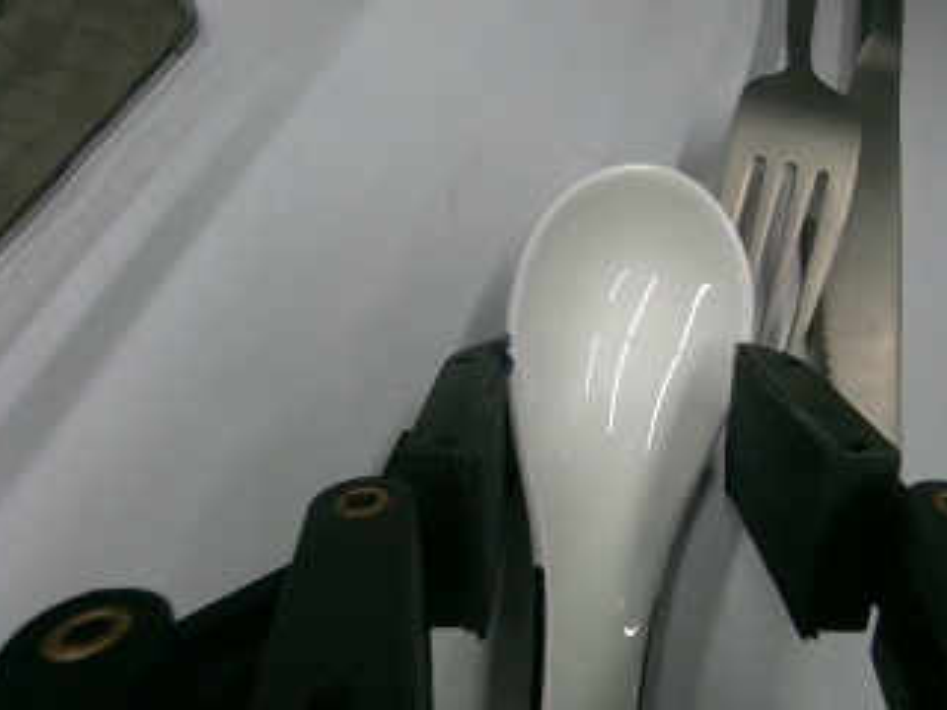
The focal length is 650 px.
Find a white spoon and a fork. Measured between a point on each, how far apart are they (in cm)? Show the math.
White spoon: pixel (631, 288), depth ≈ 9.7 cm
Fork: pixel (794, 149), depth ≈ 11.6 cm
Difference across the image ≈ 4.2 cm
Depth difference = 11.6 − 9.7 = 1.9 cm
Distance = √(difference across the image² + depth difference²) = √(4.2² + 1.9²) = 4.6 cm
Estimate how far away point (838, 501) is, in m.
0.067
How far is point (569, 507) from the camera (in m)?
0.092
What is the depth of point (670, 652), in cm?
9.3
